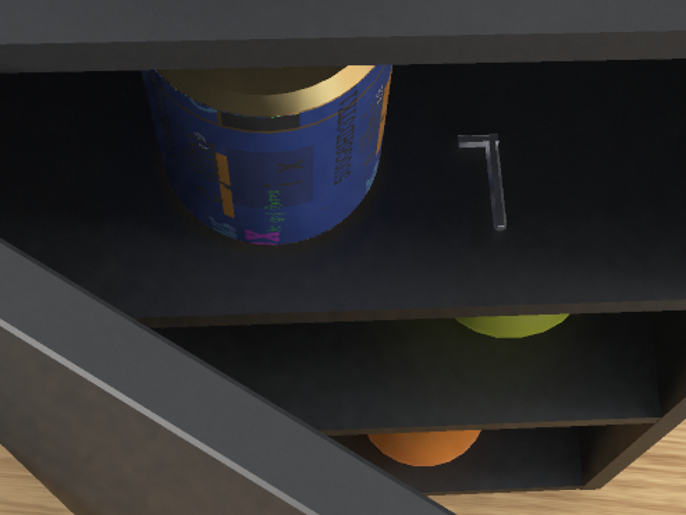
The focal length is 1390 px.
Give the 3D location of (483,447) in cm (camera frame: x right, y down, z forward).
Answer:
(8.4, 11.4, 83.0)

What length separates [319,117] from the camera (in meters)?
0.372

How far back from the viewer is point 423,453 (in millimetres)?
776

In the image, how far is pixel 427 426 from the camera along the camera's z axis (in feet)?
2.099

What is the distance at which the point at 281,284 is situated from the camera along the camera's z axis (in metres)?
0.460

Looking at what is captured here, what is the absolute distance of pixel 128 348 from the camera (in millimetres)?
255

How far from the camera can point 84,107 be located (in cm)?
47.9

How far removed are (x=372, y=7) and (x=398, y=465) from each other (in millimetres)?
573

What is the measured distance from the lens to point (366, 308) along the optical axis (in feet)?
1.503

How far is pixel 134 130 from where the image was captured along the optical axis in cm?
47.6

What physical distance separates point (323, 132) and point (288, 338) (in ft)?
0.913

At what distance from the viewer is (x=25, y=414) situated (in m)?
0.386

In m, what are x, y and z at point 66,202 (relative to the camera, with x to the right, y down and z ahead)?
(-0.093, -0.018, 0.467)

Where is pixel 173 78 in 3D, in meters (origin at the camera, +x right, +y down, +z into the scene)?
(-0.044, -0.047, 0.365)
